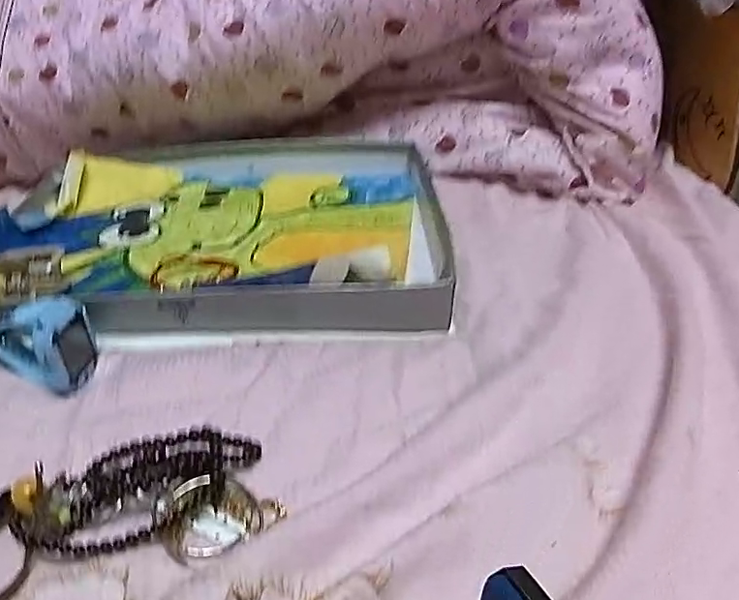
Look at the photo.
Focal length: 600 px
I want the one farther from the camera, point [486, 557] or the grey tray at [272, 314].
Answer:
The grey tray at [272, 314].
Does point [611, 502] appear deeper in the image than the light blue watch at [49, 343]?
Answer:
nope
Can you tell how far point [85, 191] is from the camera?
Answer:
51.9 centimetres from the camera.
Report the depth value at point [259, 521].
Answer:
Point [259, 521] sits about 24.0 centimetres away.
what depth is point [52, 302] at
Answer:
Close to 30.1 centimetres.
